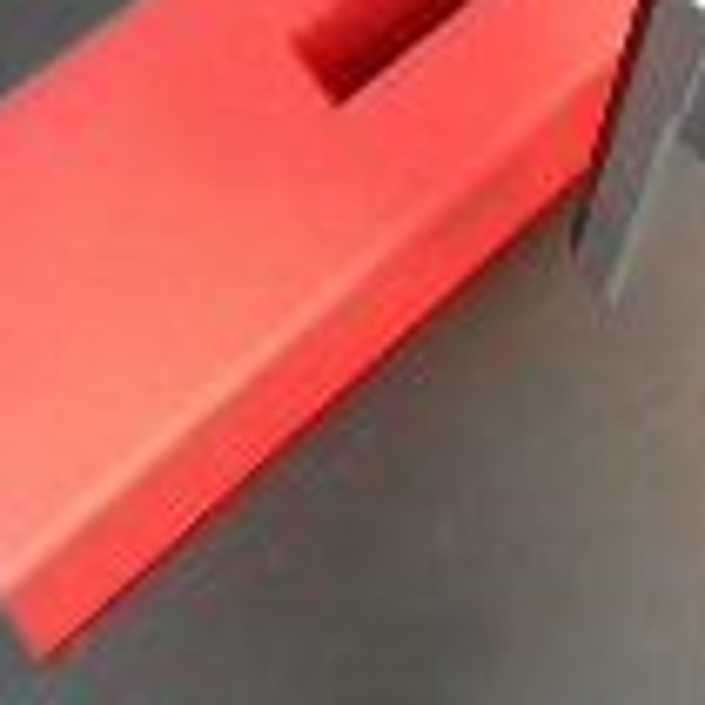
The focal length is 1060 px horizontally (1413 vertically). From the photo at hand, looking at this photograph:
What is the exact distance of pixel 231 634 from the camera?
0.551 feet

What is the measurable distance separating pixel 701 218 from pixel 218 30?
0.301 feet

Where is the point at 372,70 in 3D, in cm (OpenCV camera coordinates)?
(0.4, -4.2, 20.4)

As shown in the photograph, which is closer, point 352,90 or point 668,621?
point 668,621

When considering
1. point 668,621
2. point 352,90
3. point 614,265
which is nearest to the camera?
point 614,265

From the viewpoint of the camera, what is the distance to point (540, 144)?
0.586 ft

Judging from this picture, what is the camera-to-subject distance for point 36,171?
0.173 metres

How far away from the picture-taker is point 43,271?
166 millimetres

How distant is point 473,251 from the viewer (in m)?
0.184

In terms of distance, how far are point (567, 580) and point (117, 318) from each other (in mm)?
76

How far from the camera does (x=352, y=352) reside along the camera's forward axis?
0.174m

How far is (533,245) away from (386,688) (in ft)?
0.217

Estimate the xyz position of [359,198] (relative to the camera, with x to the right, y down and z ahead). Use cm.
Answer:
(0.1, -1.9, 16.9)

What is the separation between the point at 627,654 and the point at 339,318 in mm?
58

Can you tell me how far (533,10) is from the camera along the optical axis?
184 mm

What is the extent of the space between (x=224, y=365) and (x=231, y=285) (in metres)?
0.011

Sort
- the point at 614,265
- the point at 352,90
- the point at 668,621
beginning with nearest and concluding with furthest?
1. the point at 614,265
2. the point at 668,621
3. the point at 352,90

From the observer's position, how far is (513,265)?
0.192 metres

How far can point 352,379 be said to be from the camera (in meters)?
0.182

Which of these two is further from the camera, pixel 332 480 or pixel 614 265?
pixel 332 480

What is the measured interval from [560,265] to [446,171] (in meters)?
0.032

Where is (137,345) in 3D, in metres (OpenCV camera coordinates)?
(-0.033, -0.001, 0.160)

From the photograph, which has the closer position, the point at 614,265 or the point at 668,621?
the point at 614,265
